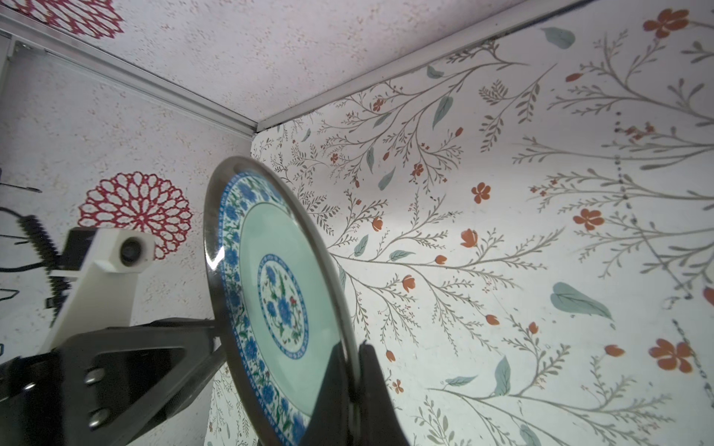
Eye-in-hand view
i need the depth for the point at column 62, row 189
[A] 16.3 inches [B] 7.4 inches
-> [A]
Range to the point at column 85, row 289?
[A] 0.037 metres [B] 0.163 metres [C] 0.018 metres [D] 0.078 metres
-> [B]
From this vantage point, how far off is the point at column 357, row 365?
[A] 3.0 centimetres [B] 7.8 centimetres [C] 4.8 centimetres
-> [B]
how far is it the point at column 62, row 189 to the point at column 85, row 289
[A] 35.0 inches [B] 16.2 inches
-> [B]
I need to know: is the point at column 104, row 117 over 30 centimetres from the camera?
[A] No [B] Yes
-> [B]
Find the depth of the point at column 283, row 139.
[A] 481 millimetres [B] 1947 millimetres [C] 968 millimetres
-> [A]
